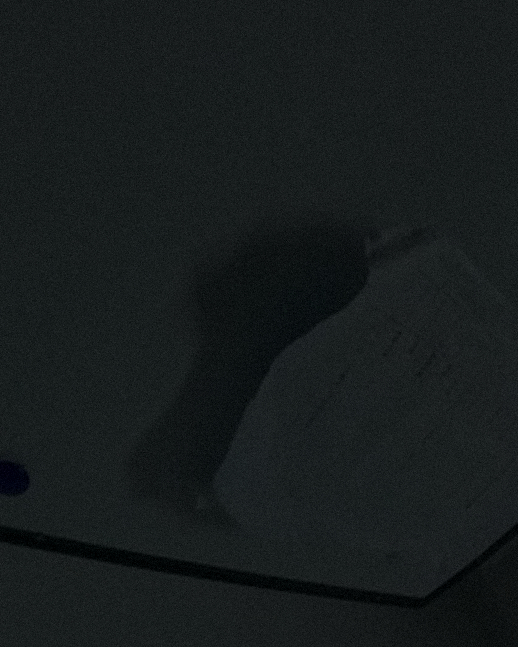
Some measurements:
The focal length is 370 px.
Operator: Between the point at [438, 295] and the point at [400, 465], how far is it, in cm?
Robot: About 11.8cm
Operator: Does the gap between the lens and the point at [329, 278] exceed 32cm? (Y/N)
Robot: N
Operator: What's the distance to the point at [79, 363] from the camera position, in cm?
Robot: About 17.6cm
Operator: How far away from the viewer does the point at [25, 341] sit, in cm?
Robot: About 16.4cm
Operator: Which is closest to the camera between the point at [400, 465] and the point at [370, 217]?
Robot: The point at [370, 217]
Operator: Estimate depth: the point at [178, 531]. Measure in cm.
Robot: About 23.8cm
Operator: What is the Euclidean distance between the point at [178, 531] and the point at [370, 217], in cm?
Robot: About 22.9cm
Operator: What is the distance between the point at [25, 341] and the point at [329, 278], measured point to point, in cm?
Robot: About 15.2cm
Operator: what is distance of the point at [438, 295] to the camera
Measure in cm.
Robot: About 21.0cm
